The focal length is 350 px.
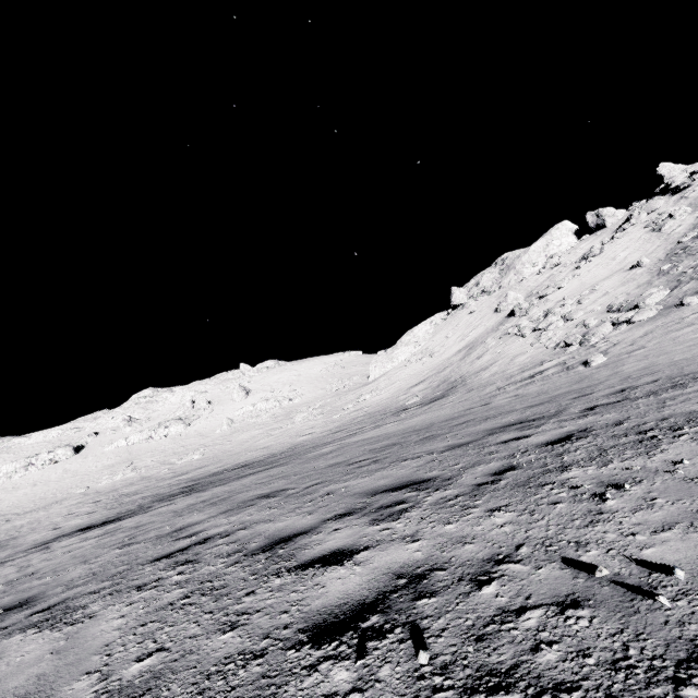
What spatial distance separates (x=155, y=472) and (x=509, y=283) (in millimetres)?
48269

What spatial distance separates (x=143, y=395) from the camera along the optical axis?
2699 inches

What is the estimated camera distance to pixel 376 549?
3.04 m

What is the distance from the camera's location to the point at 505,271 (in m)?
48.5

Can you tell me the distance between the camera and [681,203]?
27.6m

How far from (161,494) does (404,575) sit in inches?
960

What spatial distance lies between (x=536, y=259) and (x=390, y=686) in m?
49.4

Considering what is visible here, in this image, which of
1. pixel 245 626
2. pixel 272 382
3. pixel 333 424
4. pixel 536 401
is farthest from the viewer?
pixel 272 382

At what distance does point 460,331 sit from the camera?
43562 millimetres

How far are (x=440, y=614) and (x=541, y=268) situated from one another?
1765 inches

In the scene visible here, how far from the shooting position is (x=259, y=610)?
8.48 feet

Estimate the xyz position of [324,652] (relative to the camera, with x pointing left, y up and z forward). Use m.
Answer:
(0.13, -1.64, 1.89)

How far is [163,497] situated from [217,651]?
66.9 ft

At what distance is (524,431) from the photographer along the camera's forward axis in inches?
255

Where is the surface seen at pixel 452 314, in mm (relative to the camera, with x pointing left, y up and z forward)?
(-16168, 5389, 54750)

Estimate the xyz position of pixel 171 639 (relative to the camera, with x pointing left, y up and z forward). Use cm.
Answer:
(129, -211, 254)

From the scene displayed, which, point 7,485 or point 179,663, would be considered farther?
point 7,485

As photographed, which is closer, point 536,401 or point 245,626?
point 245,626

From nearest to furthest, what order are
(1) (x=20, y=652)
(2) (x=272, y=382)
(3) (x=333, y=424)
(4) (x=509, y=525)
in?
(4) (x=509, y=525)
(1) (x=20, y=652)
(3) (x=333, y=424)
(2) (x=272, y=382)

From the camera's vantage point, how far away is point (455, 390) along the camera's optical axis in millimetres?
24750

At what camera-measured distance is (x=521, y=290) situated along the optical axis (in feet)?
131

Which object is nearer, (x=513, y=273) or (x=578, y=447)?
(x=578, y=447)

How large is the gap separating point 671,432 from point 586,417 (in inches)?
94.5
